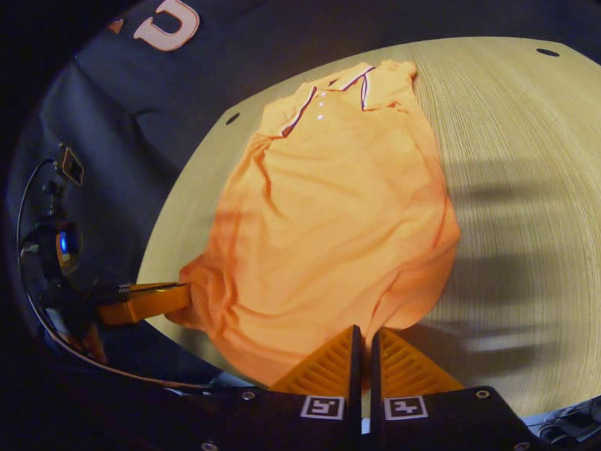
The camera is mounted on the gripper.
<question>Of the two, the shirt at (331, 232) and the surface at (450, 340), which is closest to the camera? Answer in a sentence.</question>
<answer>It's the surface at (450, 340).</answer>
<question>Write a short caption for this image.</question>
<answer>Robot grippers handling an orange polo shirt</answer>
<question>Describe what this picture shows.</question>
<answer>An orange polo shirt with a striped collar lies spread out on a light wooden table, with a gripper's orange fingers at its lower edge and another gripper holding it at the left.</answer>
<question>Compute the depth of the surface at (249, 343) in camera coordinates. Measure in inches. Tell me briefly.</question>
<answer>Looks like 7.6 in.</answer>
<question>For this image, is the camera closer to the surface at (551, 301) or not, when compared with the surface at (494, 181)? Reply YES or NO.</question>
<answer>YES.</answer>
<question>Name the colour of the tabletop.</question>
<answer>The tabletop is a light, yellowish wood colour.</answer>
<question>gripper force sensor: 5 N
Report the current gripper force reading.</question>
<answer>The gripper force reading is 5 N.</answer>
